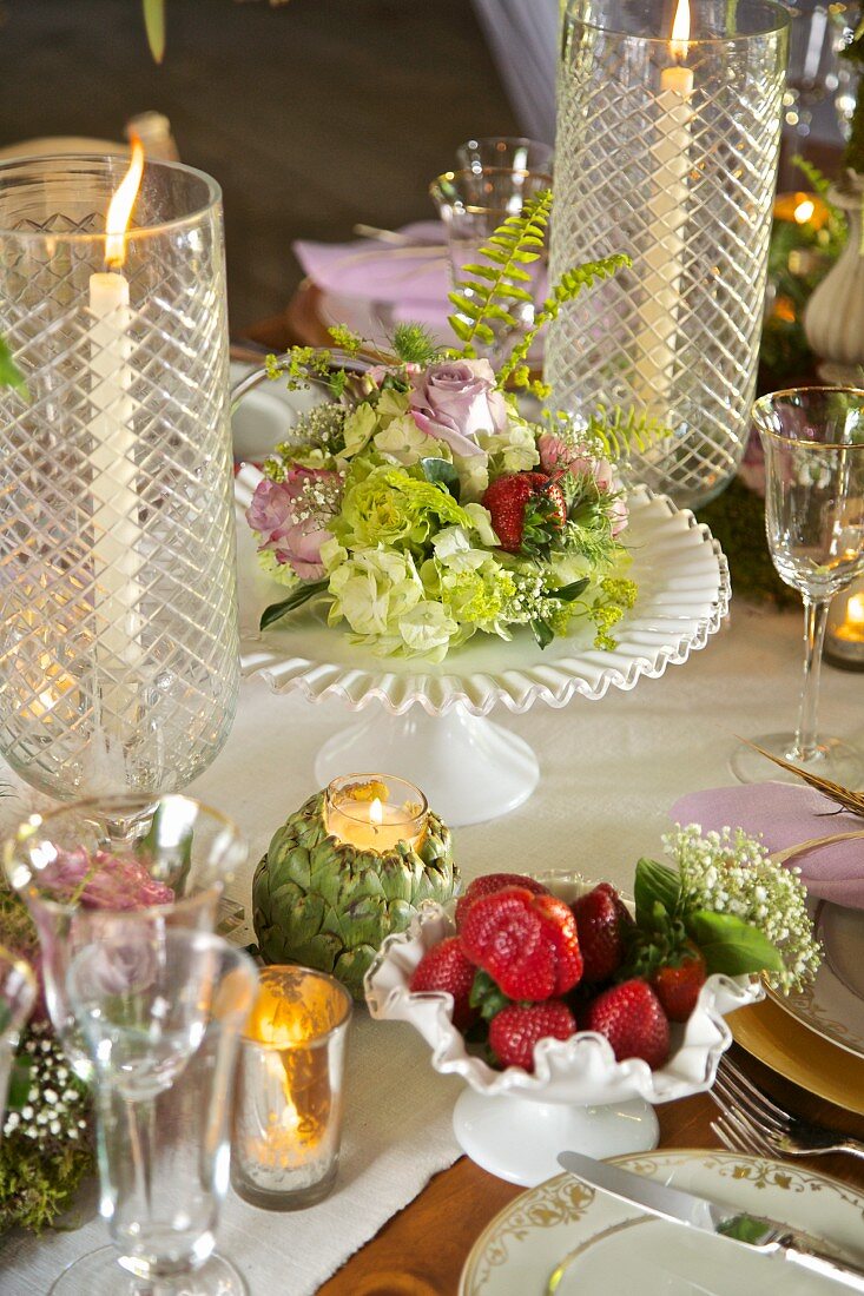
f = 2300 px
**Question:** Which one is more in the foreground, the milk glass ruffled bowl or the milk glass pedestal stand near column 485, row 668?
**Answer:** The milk glass ruffled bowl

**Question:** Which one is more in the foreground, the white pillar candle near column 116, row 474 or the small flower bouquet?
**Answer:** The white pillar candle

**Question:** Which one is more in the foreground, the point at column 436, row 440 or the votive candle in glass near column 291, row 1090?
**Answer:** The votive candle in glass near column 291, row 1090

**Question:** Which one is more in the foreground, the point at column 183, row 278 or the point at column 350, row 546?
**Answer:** The point at column 183, row 278

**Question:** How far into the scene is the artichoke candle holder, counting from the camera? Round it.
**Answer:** 42in

